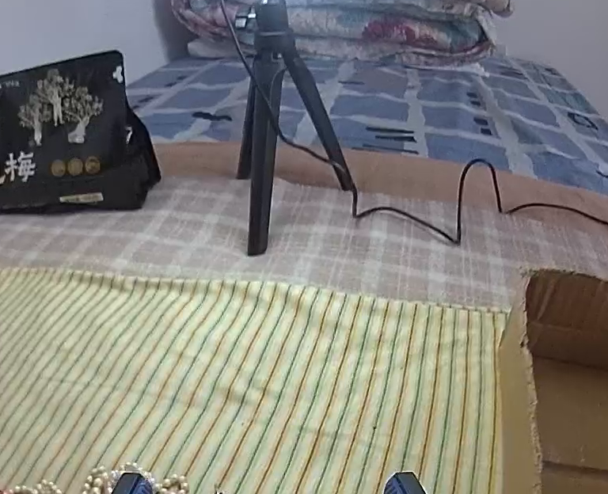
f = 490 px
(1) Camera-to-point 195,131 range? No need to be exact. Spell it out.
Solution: Six hundred thirty-five millimetres
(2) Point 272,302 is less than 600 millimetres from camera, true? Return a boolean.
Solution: True
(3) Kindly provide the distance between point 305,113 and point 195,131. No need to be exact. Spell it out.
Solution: One hundred sixty-four millimetres
